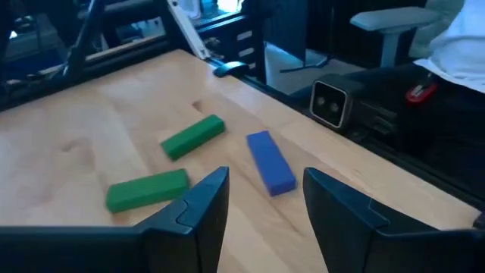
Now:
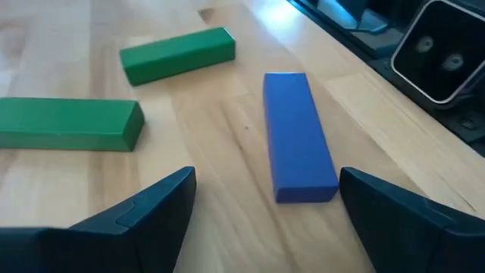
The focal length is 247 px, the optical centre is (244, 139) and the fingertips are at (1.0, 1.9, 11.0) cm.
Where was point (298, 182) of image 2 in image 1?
[277, 182]
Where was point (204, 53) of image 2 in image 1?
[208, 132]
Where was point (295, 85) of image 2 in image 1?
[264, 137]
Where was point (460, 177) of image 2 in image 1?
[355, 161]
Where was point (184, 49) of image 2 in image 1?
[197, 133]
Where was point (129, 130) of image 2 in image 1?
[186, 182]
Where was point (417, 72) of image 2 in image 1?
[324, 114]
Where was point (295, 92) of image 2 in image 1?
[265, 141]
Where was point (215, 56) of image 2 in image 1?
[214, 132]
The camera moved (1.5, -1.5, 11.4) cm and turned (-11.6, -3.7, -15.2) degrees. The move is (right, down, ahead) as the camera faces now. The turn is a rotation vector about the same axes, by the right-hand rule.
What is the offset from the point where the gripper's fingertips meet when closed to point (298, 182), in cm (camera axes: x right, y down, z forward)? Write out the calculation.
Match in image 1: (277, 182)
Lens distortion: small
With the camera's turn undone = (277, 182) rotated by (11.6, 3.7, 15.2) degrees = (287, 141)
Shift in y = 141 - 182 = -41 px
Pixels from centre = 141 - 139 = 2 px
Depth = (focal length · move down - pixels from centre · move ahead) / shift = (247 · (-1.5) - 2 · 11.4) / (-41) = (-370.5 - 22.8) / (-41) = -393.3 / (-41) = 9.6 cm
Right of the camera = (x - centre x) · depth / focal length = (298 - 244) · 9.6 / 247 = 2.1 cm
Down from the camera = (y - centre y) · depth / focal length = (182 - 139) · 9.6 / 247 = 1.7 cm
From the fingertips = (right, down, depth) - fingertips = (2.1, 1.7, 9.6) - (1.0, 1.9, 11.0) = (1.1, -0.2, -1.4) cm
Would closing now pinch that exact spot? yes
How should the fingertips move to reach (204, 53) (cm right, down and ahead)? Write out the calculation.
Match in image 1: (208, 132)
Lens distortion: small
With the camera's turn undone = (208, 132) rotated by (11.6, 3.7, 15.2) degrees = (233, 74)
Shift in x = 233 - 204 = 29 px
Pixels from centre = 233 - 244 = -11 px
Depth = (focal length · move right - pixels from centre · move ahead) / shift = (247 · 1.5 - (-11) · 11.4) / 29 = (370.5 - (-125.4)) / 29 = 495.9 / 29 = 17.1 cm
Right of the camera = (x - centre x) · depth / focal length = (204 - 244) · 17.1 / 247 = -2.8 cm
Down from the camera = (y - centre y) · depth / focal length = (53 - 139) · 17.1 / 247 = -6.0 cm
From the fingertips = (right, down, depth) - fingertips = (-2.8, -6.0, 17.1) - (1.0, 1.9, 11.0) = (-3.8, -7.9, 6.1) cm
Would closing now pinch that exact spot? no
